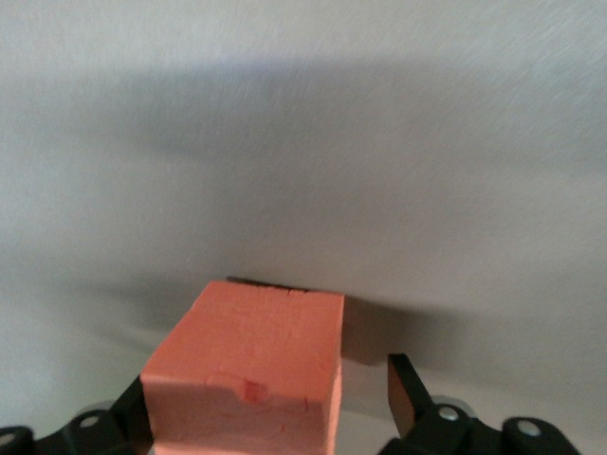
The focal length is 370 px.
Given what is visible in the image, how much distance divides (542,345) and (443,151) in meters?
0.084

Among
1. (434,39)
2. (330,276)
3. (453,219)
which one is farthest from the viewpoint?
(330,276)

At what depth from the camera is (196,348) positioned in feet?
0.397

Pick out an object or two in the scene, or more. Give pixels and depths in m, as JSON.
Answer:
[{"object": "orange block", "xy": [248, 372], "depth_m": 0.111}]

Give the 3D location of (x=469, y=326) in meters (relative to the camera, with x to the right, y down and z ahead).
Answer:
(0.064, 0.038, 0.143)

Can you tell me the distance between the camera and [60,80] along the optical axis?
151mm

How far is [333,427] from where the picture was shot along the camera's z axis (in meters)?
0.141

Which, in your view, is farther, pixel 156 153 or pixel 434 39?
pixel 156 153

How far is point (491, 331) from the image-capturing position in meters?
0.141

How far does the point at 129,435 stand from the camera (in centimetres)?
11.1

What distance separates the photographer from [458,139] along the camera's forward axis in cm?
12.0

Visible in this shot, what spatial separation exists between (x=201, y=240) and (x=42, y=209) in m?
0.088

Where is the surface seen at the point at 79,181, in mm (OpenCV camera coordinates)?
(-105, -22, 168)

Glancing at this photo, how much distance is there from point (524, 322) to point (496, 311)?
1.1cm

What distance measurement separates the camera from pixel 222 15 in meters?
0.123

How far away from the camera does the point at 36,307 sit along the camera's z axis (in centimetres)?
21.4

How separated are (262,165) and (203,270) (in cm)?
5.9

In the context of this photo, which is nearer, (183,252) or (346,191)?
(346,191)
